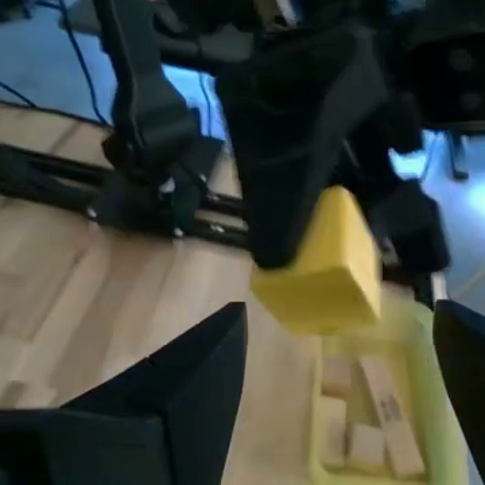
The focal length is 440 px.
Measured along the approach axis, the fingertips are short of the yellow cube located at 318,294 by 0.6 inches.
